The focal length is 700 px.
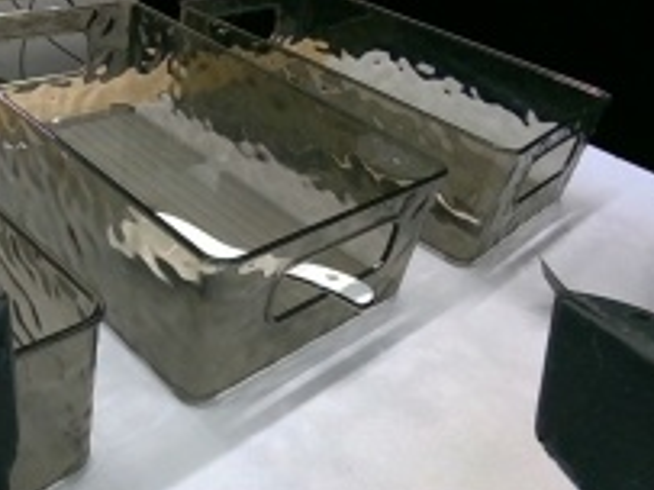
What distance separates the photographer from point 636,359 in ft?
0.28

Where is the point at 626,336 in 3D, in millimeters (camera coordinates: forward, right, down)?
(89, 35, 11)

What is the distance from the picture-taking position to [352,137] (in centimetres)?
38.1

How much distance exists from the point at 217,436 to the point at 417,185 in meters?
0.14

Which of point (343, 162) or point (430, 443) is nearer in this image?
point (430, 443)

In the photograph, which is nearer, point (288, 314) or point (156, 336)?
point (156, 336)

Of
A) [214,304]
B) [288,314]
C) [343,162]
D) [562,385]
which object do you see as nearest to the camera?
[562,385]

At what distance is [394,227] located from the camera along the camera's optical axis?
0.34 metres

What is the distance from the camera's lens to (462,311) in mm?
389

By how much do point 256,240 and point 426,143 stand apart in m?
0.11

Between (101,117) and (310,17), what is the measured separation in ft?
0.71

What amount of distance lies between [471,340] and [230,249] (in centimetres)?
13.6

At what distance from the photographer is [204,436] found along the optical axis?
276 mm

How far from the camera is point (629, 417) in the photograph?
87 millimetres

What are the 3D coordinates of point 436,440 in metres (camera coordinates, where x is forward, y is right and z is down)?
(0.306, 0.046, 0.084)

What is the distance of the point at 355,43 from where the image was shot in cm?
59.1

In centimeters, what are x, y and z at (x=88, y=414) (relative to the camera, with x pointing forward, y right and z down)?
(23.3, -8.3, 5.9)

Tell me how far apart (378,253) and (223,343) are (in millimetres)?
129

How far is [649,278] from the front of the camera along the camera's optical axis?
466 mm

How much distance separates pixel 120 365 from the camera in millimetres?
296

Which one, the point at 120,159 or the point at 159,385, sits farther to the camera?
the point at 120,159

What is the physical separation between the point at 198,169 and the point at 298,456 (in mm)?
228

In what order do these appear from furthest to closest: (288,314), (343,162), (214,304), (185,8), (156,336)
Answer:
(185,8) → (343,162) → (288,314) → (156,336) → (214,304)
